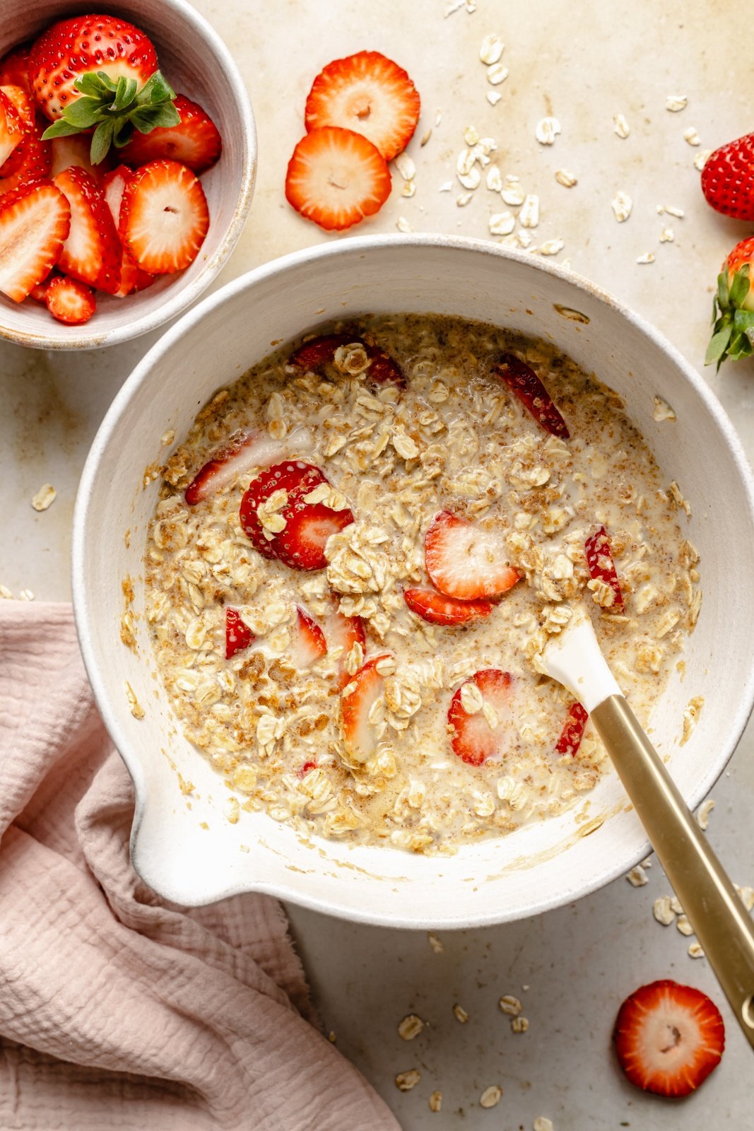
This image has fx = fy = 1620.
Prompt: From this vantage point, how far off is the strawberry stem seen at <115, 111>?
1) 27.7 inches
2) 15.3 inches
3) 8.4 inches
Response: 2) 15.3 inches

